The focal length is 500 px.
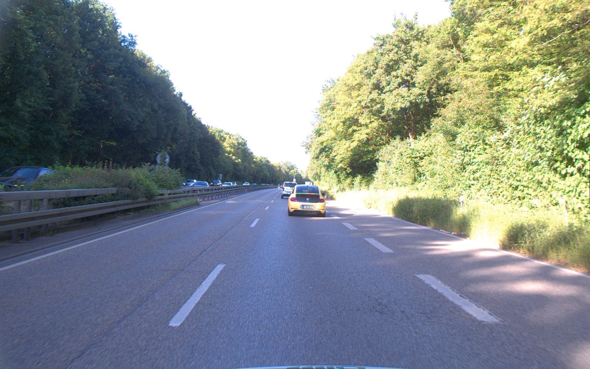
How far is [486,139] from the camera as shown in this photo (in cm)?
2365

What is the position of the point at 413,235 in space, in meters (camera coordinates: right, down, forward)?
(3.57, 1.61, 15.61)

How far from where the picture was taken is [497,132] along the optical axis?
77.8ft

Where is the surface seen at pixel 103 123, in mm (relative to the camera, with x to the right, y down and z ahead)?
(-23098, -6474, 58407)

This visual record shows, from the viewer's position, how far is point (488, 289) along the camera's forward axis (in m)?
7.45

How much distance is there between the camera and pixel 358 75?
2122 inches

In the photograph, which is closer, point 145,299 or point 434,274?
point 145,299

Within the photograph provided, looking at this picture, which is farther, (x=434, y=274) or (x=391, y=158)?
(x=391, y=158)

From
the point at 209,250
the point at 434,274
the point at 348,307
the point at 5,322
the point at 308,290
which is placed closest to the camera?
the point at 5,322

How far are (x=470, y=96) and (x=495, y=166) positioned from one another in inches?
305

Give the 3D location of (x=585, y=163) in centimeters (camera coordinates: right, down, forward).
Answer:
(859, -52, 1490)

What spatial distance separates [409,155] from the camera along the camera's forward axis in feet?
139

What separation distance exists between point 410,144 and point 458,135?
23.6 meters

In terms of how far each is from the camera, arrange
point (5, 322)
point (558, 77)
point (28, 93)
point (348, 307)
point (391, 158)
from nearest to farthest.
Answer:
1. point (5, 322)
2. point (348, 307)
3. point (558, 77)
4. point (28, 93)
5. point (391, 158)

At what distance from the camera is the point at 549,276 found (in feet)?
28.6

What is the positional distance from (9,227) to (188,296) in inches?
210

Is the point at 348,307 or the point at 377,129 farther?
the point at 377,129

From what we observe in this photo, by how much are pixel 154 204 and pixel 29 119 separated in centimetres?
2569

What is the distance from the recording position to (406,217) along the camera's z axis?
78.2 feet

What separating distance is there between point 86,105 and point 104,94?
1260 cm

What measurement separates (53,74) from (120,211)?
3632 centimetres

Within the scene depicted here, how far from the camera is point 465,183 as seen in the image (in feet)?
83.7

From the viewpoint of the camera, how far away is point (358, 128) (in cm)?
5221
